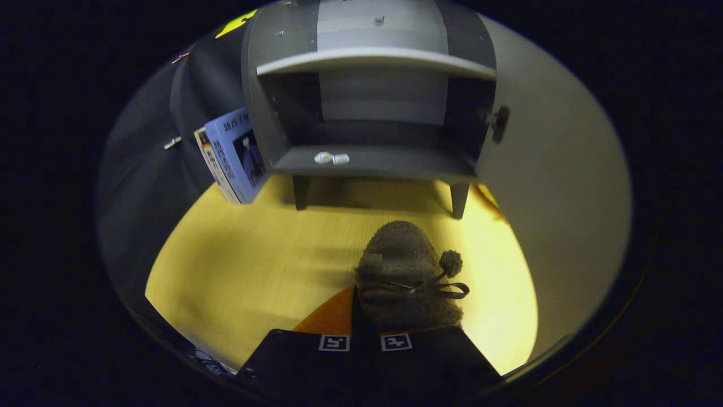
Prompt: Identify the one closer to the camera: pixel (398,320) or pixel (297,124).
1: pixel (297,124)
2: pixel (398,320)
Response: 2

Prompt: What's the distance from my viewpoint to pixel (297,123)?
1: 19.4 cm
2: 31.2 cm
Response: 2

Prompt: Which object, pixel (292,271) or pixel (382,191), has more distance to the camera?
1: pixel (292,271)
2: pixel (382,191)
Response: 2

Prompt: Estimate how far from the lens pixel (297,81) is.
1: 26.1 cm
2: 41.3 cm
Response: 1

